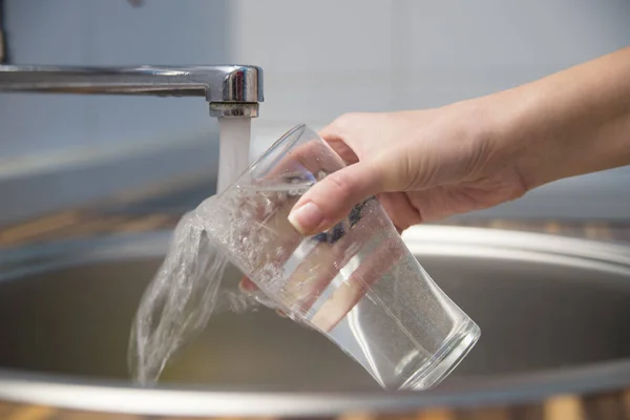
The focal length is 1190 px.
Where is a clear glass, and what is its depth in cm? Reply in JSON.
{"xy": [340, 270], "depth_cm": 59.9}
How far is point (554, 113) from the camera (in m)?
0.68
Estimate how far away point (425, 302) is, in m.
0.62
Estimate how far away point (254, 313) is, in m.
0.82
